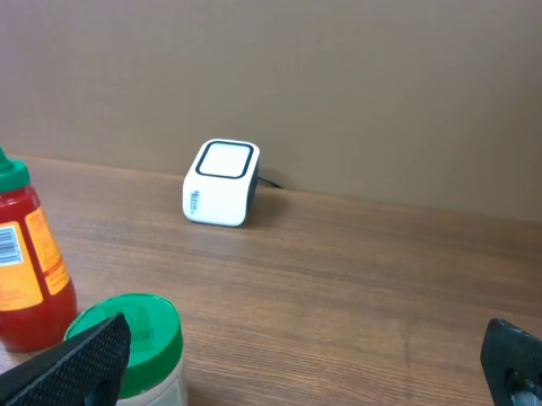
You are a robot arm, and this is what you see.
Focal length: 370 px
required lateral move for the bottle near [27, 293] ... left
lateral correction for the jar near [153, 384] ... left
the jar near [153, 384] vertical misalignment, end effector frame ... 10.6 cm down
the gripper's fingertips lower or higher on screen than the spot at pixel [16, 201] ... lower
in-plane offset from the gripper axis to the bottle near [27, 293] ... 21.0 cm to the left; 10.5 cm down
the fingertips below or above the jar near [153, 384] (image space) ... above
